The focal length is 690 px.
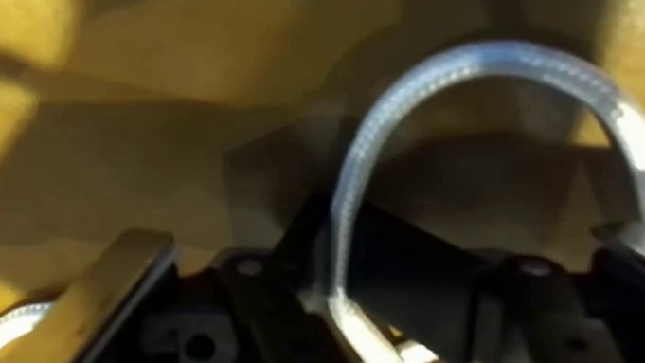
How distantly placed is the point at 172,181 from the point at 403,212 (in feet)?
0.179

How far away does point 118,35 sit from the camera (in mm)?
132

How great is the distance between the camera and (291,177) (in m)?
0.157

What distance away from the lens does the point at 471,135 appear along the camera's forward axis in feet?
0.522

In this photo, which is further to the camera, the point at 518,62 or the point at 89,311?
the point at 518,62

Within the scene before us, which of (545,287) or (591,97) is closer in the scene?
(545,287)

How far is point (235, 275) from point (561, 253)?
92 millimetres

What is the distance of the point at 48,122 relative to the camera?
14.0 cm

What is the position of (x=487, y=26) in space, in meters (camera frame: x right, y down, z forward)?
(0.032, -0.031, 0.144)

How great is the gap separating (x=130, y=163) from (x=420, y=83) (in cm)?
6.3

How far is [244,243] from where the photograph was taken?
16.4 centimetres

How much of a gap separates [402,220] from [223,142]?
0.042 m

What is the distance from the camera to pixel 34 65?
13.3 centimetres

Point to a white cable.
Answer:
[639, 140]

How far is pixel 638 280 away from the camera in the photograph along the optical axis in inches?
5.15

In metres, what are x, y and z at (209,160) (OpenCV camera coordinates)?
(-0.025, -0.005, 0.151)

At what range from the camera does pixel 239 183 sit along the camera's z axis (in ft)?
0.509

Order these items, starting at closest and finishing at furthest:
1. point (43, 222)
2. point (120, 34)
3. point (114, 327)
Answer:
point (114, 327) < point (120, 34) < point (43, 222)
